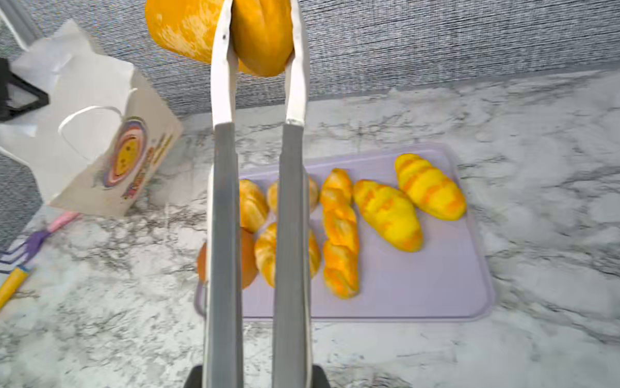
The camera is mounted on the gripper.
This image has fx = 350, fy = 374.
Input: What distance is the lavender tray seen at (425, 288) from the camera at in centimetres? A rough figure will do.
Output: 44 centimetres
Input: Find the distance between point (494, 379) and the camera. Use centimetres. A rough figure will do.
Output: 37 centimetres
Input: what depth is point (64, 76) at
Use centimetres. A rough figure will do.
Output: 44 centimetres
Input: camera to point (425, 9) distance pls
Use centimetres. A rough figure will do.
Output: 59 centimetres
Input: Please tell me whether point (526, 353) or point (399, 77) is farther from the camera.
Output: point (399, 77)
Input: Need to know the nearer one: point (1, 163) or point (103, 284).
Output: point (103, 284)
Input: Find the real distance, not the image one, between the lavender tray seen at (425, 288) and point (494, 379). Use centimetres. A rough figure will do.
Output: 10 centimetres
